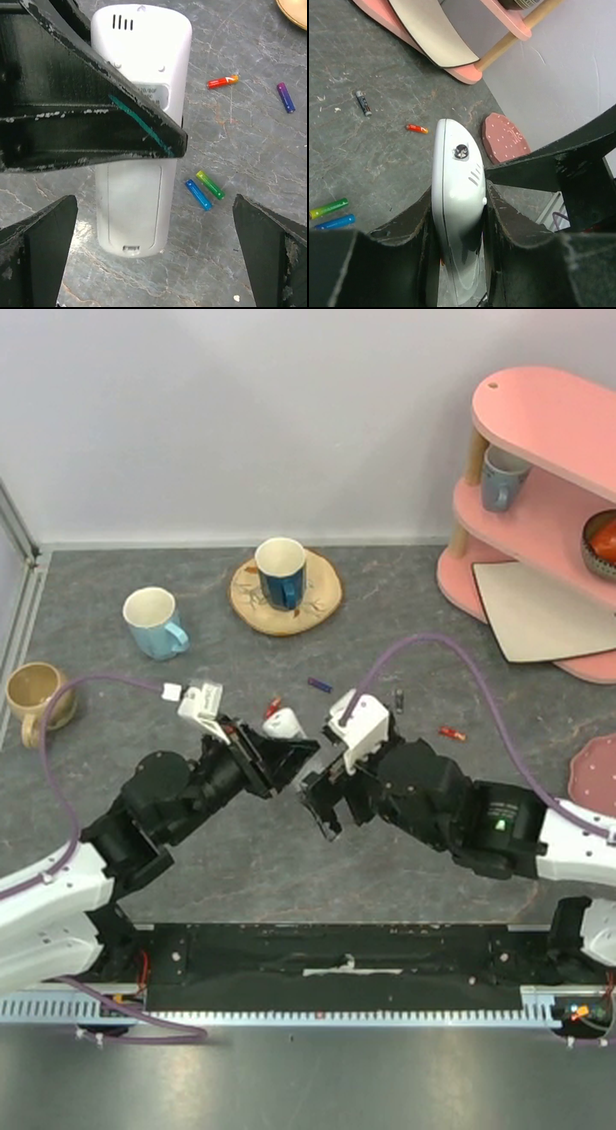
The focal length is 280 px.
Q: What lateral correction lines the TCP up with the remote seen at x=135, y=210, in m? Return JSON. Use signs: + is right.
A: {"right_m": -0.010}
